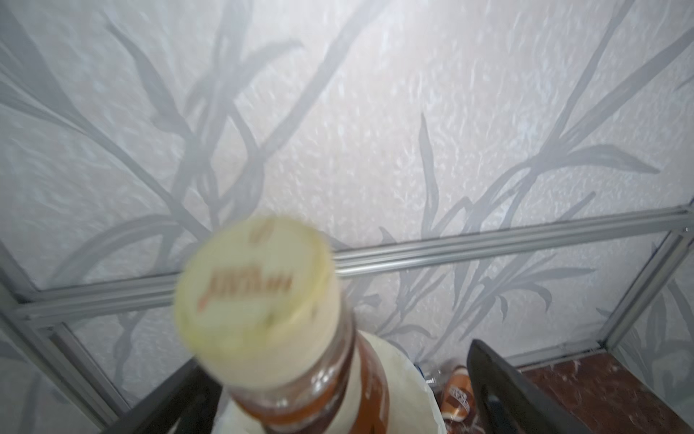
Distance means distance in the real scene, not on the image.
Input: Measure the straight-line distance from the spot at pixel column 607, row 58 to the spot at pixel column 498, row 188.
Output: Straight line: 216 millimetres.
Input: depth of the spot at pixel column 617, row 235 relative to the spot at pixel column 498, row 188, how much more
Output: 80 millimetres, approximately.
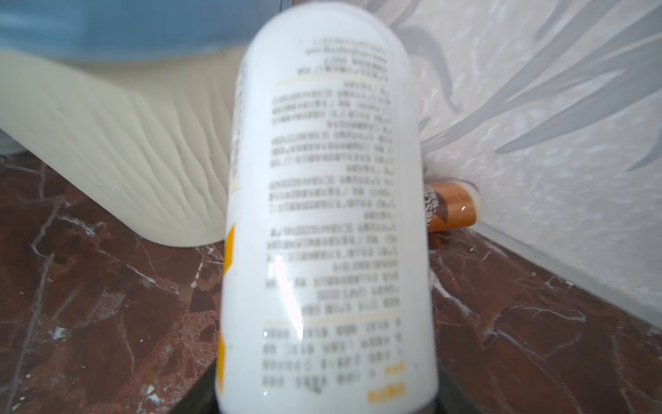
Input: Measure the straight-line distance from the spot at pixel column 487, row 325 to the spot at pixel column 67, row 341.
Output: Straight line: 434 millimetres.
